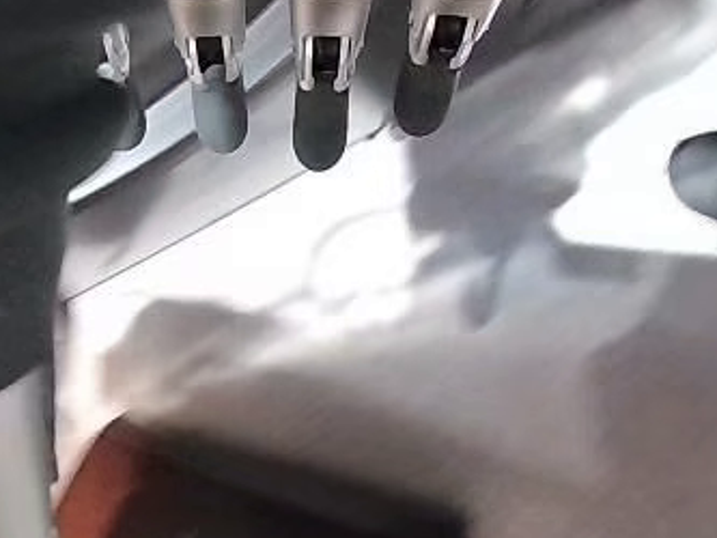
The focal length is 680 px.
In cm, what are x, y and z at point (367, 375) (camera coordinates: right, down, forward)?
(0.7, 9.1, 58.4)

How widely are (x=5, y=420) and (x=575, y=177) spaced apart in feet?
1.71

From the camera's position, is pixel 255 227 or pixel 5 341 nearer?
pixel 5 341

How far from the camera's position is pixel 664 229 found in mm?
531

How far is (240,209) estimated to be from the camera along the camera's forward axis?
59.9 centimetres

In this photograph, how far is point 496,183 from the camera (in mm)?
553

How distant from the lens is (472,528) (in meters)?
0.56

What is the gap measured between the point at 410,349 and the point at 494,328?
0.07 meters

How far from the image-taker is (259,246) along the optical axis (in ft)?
1.97

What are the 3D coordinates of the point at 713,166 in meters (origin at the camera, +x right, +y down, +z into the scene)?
(0.235, -0.067, 0.520)

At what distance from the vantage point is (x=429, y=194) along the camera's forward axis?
0.56 meters

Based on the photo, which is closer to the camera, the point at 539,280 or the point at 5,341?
the point at 5,341

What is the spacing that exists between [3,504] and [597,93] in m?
0.53

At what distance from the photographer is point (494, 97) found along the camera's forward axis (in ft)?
1.81

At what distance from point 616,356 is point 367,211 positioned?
0.21 metres

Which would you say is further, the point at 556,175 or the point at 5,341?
the point at 556,175

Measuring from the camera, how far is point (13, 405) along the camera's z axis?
0.07m

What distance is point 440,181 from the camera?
562 millimetres

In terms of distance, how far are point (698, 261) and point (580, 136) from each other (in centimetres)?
11.8

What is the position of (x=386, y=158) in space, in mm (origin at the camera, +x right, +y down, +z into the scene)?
(21, -89, 570)
